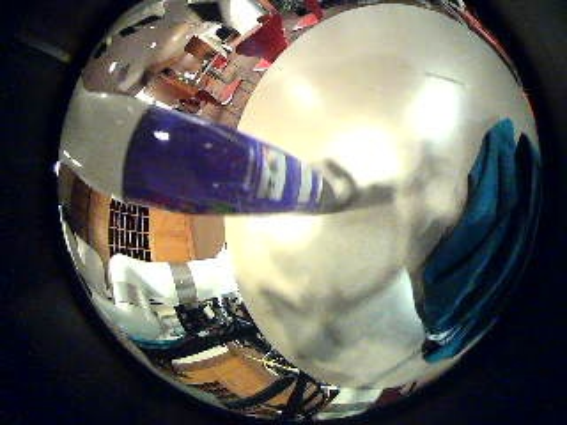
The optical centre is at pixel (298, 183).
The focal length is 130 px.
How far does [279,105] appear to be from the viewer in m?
0.219

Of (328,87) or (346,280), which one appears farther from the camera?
(328,87)

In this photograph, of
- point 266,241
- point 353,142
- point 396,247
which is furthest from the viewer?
point 266,241

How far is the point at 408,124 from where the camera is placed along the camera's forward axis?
11.0cm

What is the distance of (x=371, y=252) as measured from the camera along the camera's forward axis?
0.348 ft

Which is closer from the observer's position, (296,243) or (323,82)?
(296,243)

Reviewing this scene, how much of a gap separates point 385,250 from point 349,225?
0.138 feet

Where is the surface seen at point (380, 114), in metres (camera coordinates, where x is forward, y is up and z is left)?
(0.129, 0.073, -0.089)

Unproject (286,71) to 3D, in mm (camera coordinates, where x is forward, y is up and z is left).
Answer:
(239, 232, 34)

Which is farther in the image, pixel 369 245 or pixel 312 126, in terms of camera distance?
pixel 312 126

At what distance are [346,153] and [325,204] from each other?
0.061m

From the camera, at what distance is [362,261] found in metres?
0.108

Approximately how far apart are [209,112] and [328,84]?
3770mm

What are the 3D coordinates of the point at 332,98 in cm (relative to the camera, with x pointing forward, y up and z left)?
(16.5, 11.1, -4.2)

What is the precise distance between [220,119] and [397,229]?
2.882 metres

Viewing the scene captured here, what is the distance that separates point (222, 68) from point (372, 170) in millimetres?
3926

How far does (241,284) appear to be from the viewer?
6.80 inches

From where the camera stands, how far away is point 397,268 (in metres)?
0.089

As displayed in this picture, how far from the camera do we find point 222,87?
2591 mm

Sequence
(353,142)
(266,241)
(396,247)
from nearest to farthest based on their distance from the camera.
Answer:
(396,247), (353,142), (266,241)

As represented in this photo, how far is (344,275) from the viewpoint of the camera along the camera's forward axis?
11.1 centimetres

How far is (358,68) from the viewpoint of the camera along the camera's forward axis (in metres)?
0.153

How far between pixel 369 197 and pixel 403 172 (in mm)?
41
